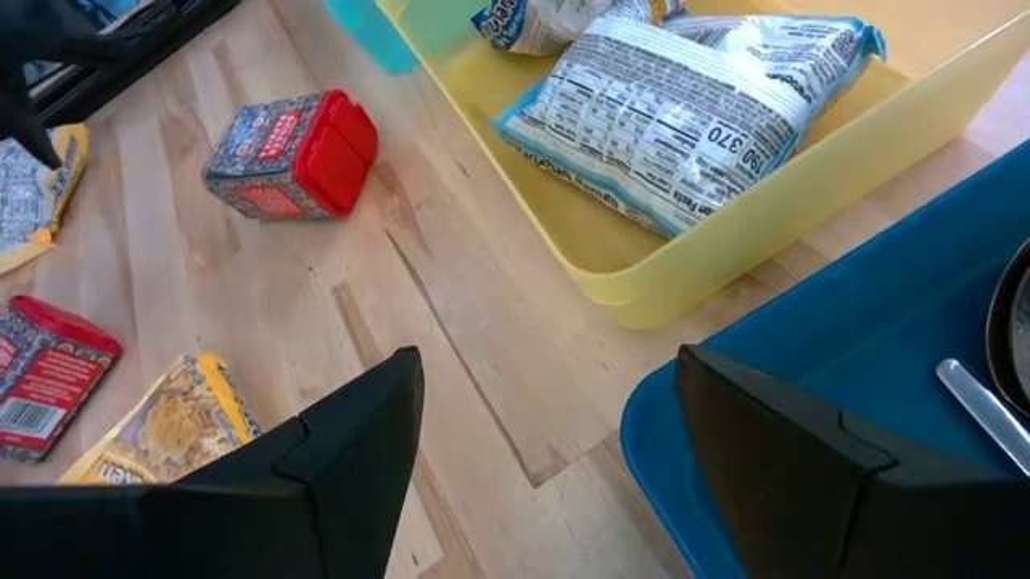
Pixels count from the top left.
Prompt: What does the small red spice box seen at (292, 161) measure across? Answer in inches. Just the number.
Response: 3.8

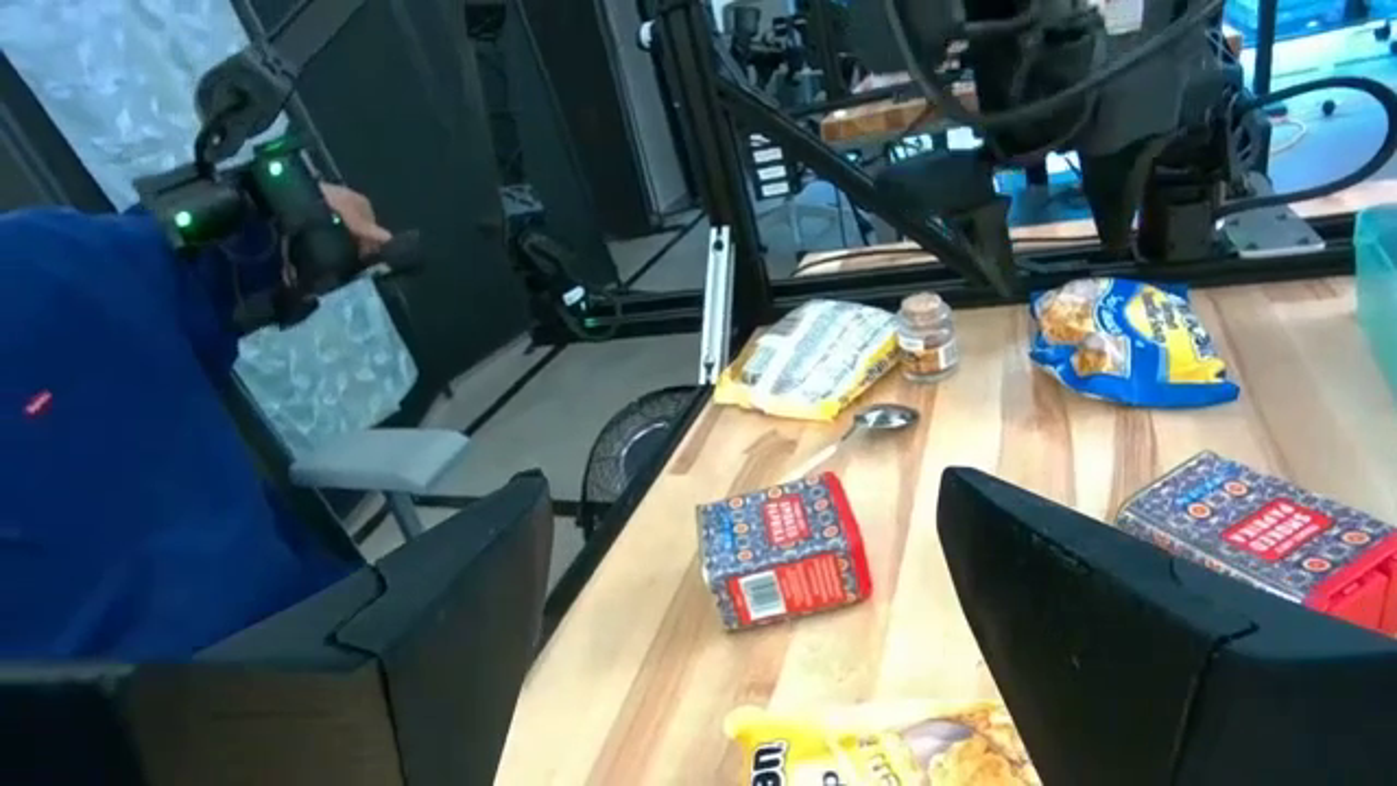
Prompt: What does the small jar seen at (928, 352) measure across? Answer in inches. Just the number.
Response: 1.5

